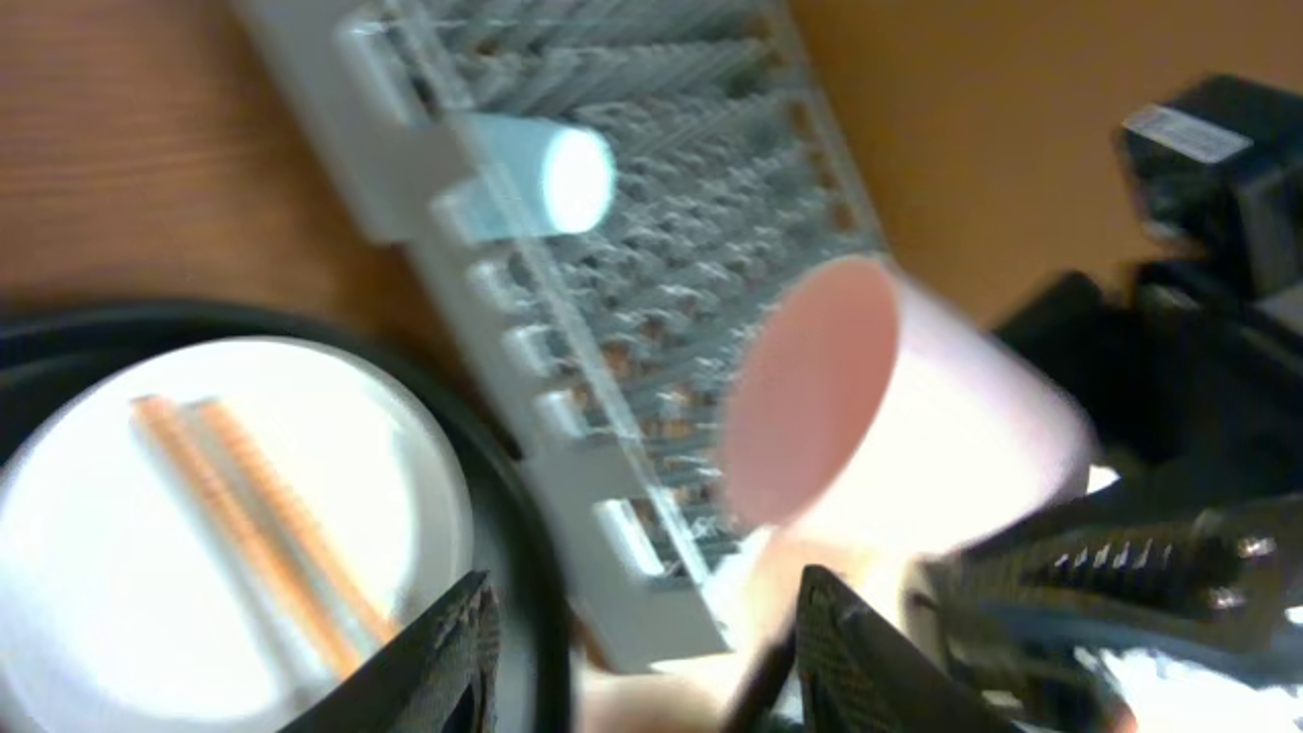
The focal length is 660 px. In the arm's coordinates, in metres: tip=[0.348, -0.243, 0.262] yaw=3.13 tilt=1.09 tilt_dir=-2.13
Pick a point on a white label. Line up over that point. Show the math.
White label: at (1177, 131)
Spot straight below the gripper: (181, 626)
Error right in the picture ~ 0.103 m
Error up in the picture ~ 0.107 m
Picture right, in the arm's axes = (cos(yaw), sin(yaw)) = (cos(3.13), sin(3.13)) = (-1.000, 0.012)
Picture up, in the arm's axes = (-sin(yaw), cos(yaw)) = (-0.012, -1.000)
Move = error right * picture right + error up * picture up = 0.103 * (-1.000, 0.012) + 0.107 * (-0.012, -1.000) = (-0.104, -0.106) m
New position = tip + move = (0.348, -0.243) + (-0.104, -0.106) = (0.244, -0.349) m
Distance to move = sqrt((-0.104)**2 + (-0.106)**2) = 0.148 m
Lined up to begin with (within 0.02 m)? 0.148 >= 0.02, so no
